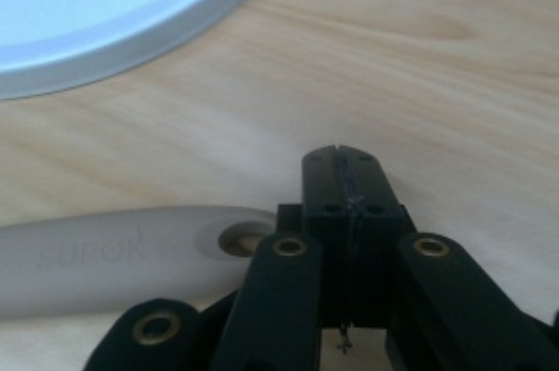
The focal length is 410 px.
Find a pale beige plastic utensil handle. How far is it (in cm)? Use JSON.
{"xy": [93, 264], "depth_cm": 9.8}
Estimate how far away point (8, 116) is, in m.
0.126
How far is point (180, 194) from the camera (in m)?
0.114
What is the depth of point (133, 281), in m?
0.092
